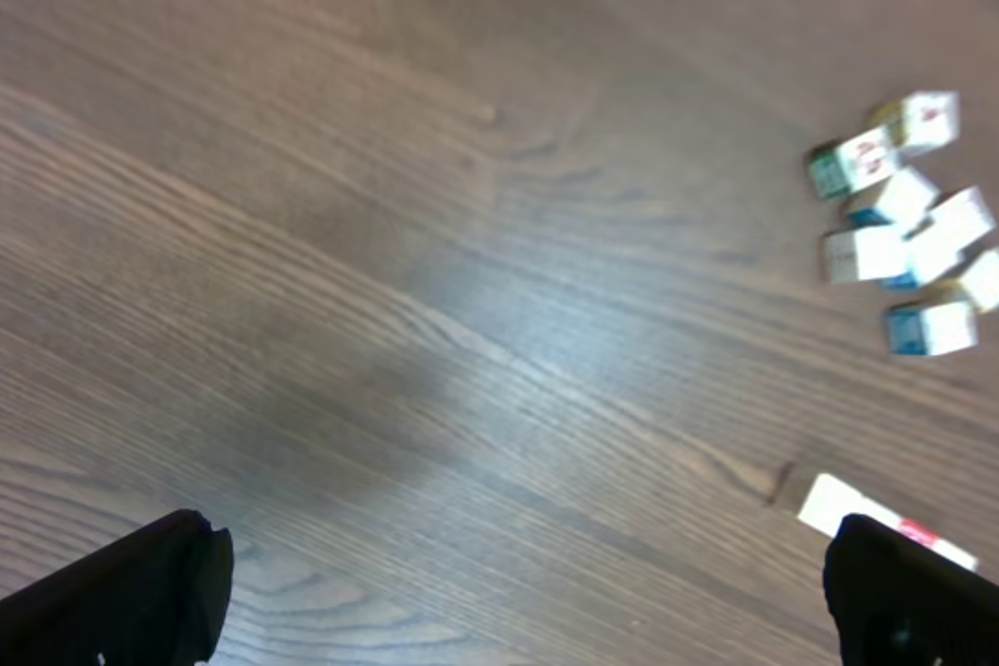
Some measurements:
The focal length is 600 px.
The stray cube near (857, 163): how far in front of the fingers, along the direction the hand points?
Close to 296 millimetres.
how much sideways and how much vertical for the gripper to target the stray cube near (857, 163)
Shift 210 millimetres to the right and 7 millimetres up.
